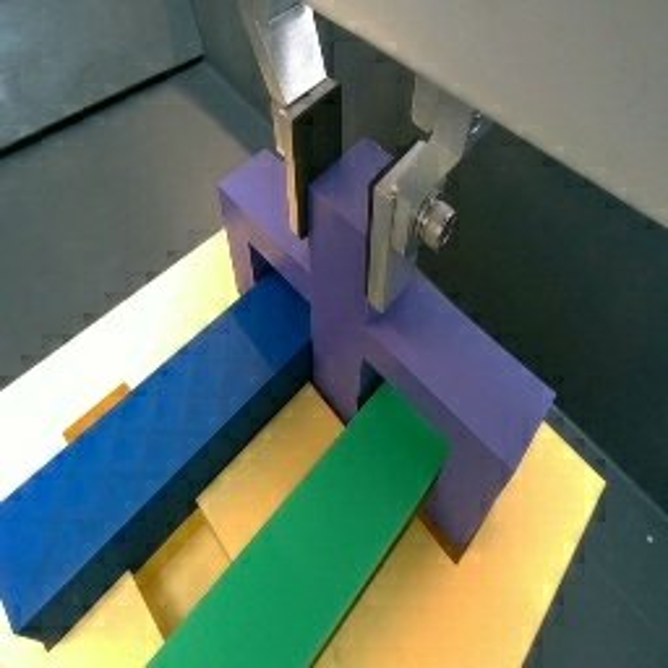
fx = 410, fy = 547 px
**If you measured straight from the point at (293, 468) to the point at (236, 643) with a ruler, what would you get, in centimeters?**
6.5 cm

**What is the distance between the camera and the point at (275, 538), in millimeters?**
151 mm

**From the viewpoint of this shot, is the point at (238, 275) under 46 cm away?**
yes

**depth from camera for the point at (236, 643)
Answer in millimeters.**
134 mm

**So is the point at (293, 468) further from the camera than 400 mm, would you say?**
no

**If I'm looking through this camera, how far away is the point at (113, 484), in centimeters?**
15.6 cm

